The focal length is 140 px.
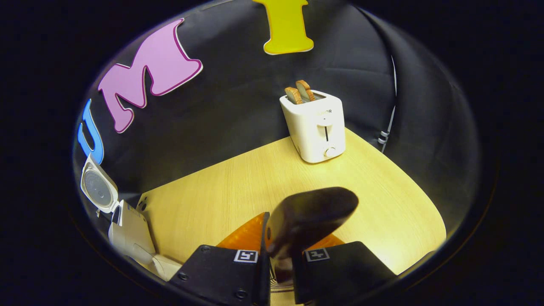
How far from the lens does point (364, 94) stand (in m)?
0.358

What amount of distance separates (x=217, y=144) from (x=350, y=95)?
1.638ft

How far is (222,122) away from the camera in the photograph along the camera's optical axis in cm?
37.8

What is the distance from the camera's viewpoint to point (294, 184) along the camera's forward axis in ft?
1.035

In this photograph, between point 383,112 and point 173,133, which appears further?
point 383,112

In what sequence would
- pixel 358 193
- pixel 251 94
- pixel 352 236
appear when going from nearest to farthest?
pixel 352 236
pixel 358 193
pixel 251 94

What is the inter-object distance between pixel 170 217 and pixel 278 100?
0.573 meters

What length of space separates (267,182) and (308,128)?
183 millimetres

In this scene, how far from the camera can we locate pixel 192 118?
1.074 feet

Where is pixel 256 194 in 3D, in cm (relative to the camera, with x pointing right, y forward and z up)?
(-3.8, 32.2, -10.6)

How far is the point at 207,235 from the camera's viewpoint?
253mm

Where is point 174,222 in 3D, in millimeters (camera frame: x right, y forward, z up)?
(-312, 304, -238)

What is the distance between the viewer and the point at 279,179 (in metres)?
0.340

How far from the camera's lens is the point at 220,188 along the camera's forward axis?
0.376 m

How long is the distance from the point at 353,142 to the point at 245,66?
38.4 centimetres

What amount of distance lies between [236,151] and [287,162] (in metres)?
0.200

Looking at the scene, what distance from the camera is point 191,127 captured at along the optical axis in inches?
13.70

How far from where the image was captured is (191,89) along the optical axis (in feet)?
0.860

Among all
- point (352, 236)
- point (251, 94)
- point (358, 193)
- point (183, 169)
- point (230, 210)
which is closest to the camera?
point (352, 236)

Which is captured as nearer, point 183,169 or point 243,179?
point 243,179

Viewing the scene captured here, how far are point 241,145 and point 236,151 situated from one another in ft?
0.107

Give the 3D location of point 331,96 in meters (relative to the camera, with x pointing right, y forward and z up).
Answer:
(0.141, 0.278, 0.164)

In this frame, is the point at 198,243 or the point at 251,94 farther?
the point at 251,94
